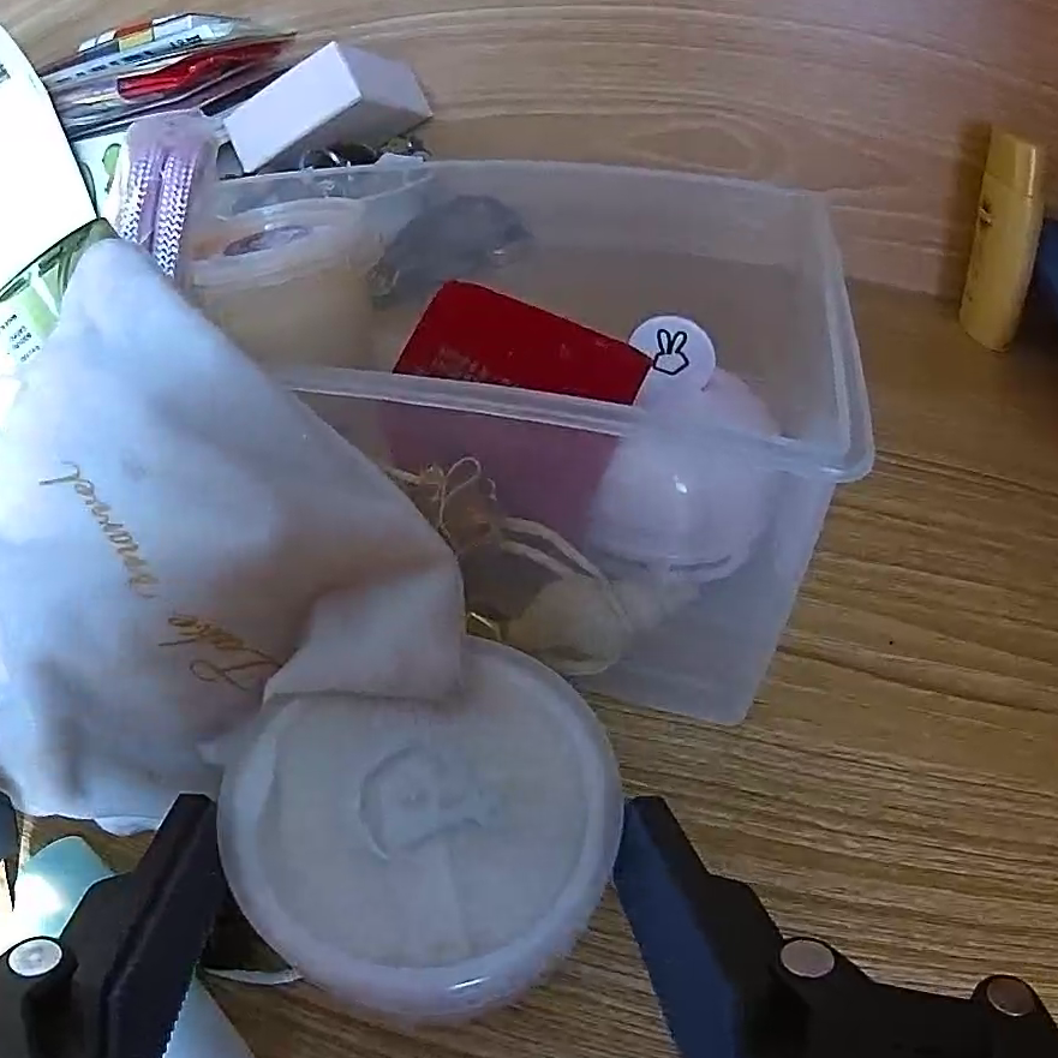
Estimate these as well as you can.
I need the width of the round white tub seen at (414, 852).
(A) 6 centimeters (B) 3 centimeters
(A)
